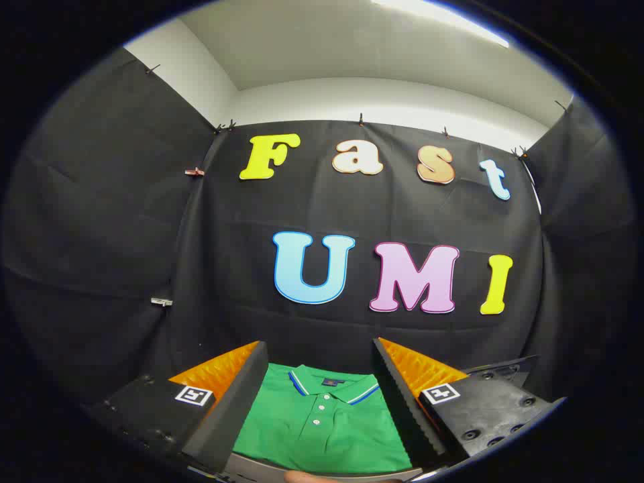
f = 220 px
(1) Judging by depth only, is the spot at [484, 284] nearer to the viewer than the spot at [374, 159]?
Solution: Yes.
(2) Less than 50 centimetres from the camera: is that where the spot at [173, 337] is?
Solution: No.
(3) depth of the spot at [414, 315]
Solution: Approx. 74.6 centimetres.
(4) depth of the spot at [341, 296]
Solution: Approx. 80.4 centimetres.
